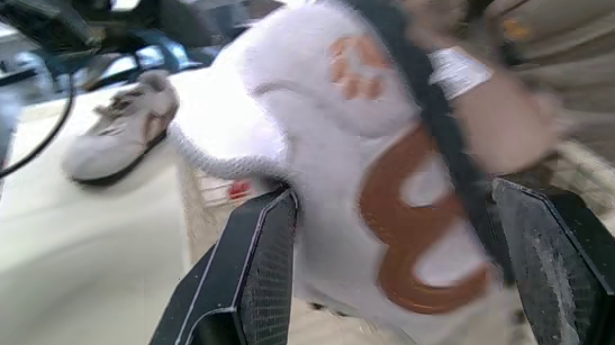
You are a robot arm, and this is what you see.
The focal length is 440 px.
If you measured the shoe @ [136, 119] with a tape, what would you get along its longest side? I need it in mm. A rough figure will do. Don't use digits. Answer: one hundred fifty millimetres
Could you tell me the width of the shoe @ [136, 119]? I need it in mm. A rough figure will do. Don't use digits. Answer: sixty-nine millimetres
